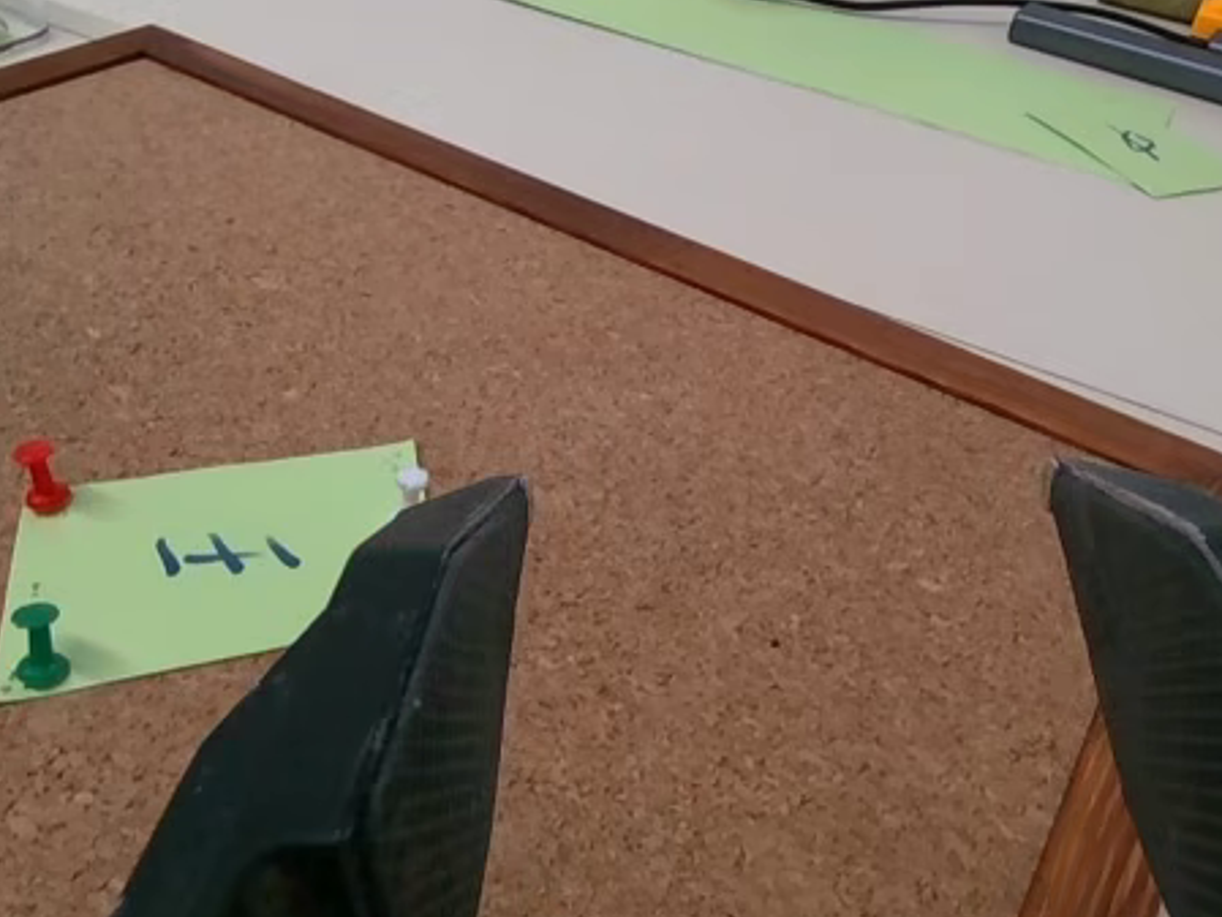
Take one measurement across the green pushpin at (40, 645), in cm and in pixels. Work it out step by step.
Physical size ≈ 1.5 cm
Edge pixels: (40, 602), (40, 689)
Size in pixels = 689 - 602 = 87 px
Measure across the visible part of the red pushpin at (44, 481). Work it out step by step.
Physical size ≈ 1.5 cm
Edge pixels: (34, 439), (52, 513)
Size in pixels = sqrt((52 - 34)^2 + (513 - 439)^2) = 76 px
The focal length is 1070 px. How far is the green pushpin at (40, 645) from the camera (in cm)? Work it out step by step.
Distance = focal length * physical size / size in pixels = 1070 * 1.5 / 87 = 18.4 cm
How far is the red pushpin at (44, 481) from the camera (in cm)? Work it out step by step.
Distance = focal length * physical size / size in pixels = 1070 * 1.5 / 76 = 21.1 cm
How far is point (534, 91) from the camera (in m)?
0.404
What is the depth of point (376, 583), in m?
0.076
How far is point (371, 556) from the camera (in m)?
0.080
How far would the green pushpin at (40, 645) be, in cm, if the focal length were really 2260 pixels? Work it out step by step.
Distance = focal length * physical size / size in pixels = 2260 * 1.5 / 87 = 39.0 cm
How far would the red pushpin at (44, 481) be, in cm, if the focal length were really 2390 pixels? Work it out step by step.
Distance = focal length * physical size / size in pixels = 2390 * 1.5 / 76 = 47.2 cm
